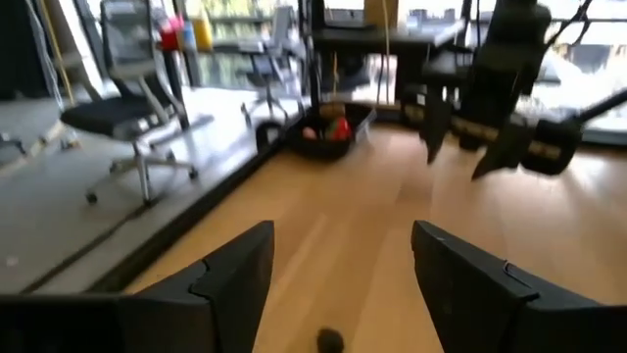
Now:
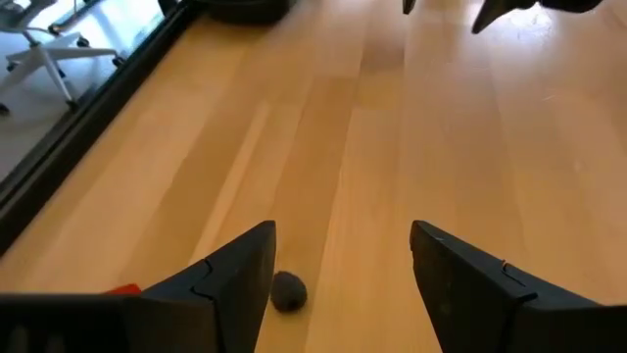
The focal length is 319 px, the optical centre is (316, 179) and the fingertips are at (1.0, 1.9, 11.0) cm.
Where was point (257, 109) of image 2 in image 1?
[317, 218]
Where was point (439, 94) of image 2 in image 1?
[457, 224]
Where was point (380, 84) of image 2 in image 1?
[411, 211]
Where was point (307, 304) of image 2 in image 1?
[344, 350]
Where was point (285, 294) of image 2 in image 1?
[326, 343]
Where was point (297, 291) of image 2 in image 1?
[336, 341]
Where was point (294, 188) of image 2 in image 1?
[340, 274]
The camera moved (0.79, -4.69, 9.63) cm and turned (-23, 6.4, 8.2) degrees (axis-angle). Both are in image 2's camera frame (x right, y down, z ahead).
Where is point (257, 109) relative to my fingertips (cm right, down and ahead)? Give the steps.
In image 1: (317, 218)
Lens distortion: small
With the camera's turn undone = (317, 218) rotated by (23, -6.4, -8.2) degrees = (277, 90)
Parallax in x = 277 - 257 = 20 px
Pixels from centre = 277 - 316 = -39 px
Depth = (focal length * move right - pixels from centre * move ahead) / parallax = (319 * 0.79 - (-39) * 9.63) / 20 = (252.01 - (-375.57)) / 20 = 627.58 / 20 = 31.4 cm
Right of the camera = (x - centre x) * depth / focal length = (257 - 316) * 31.4 / 319 = -5.8 cm
Down from the camera = (y - centre y) * depth / focal length = (109 - 179) * 31.4 / 319 = -6.9 cm
From the fingertips = (right, down, depth) - fingertips = (-5.8, -6.9, 31.4) - (1.0, 1.9, 11.0) = (-6.8, -8.8, 20.4) cm
Would closing now pinch that exact spot? no
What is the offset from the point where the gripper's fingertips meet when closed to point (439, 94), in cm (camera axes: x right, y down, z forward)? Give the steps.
In image 1: (457, 224)
Lens distortion: small
With the camera's turn undone = (457, 224) rotated by (23, -6.4, -8.2) degrees = (416, 76)
Parallax in x = 416 - 439 = -23 px
Pixels from centre = 416 - 316 = 100 px
Depth = (focal length * move right - pixels from centre * move ahead) / parallax = (319 * 0.79 - 100 * 9.63) / (-23) = (252.01 - 963) / (-23) = -710.99 / (-23) = 30.9 cm
Right of the camera = (x - centre x) * depth / focal length = (439 - 316) * 30.9 / 319 = 11.9 cm
Down from the camera = (y - centre y) * depth / focal length = (94 - 179) * 30.9 / 319 = -8.2 cm
From the fingertips = (right, down, depth) - fingertips = (11.9, -8.2, 30.9) - (1.0, 1.9, 11.0) = (10.9, -10.1, 19.9) cm
Would closing now pinch that exact spot? no
